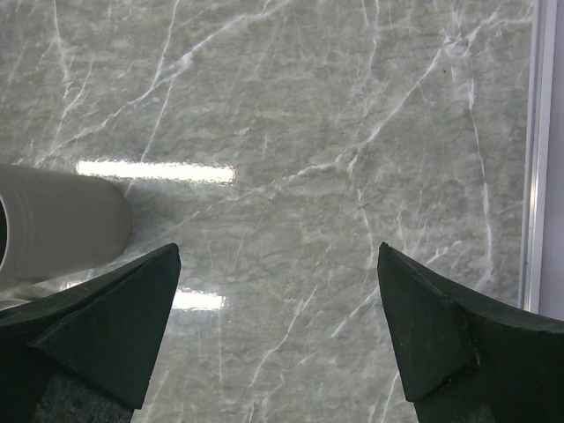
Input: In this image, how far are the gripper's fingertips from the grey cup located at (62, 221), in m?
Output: The Euclidean distance from the gripper fingertips to the grey cup located at (62, 221) is 0.223 m.
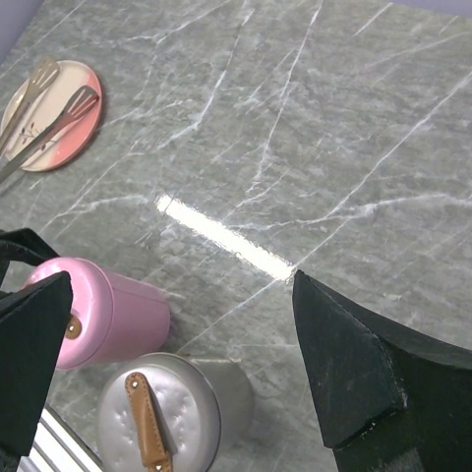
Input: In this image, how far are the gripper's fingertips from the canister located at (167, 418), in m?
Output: The Euclidean distance from the gripper fingertips to the canister located at (167, 418) is 0.197 m.
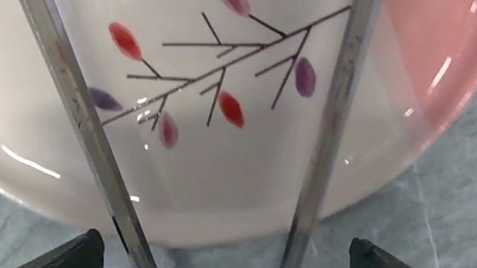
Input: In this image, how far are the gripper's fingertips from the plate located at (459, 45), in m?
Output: The Euclidean distance from the gripper fingertips to the plate located at (459, 45) is 0.100 m.
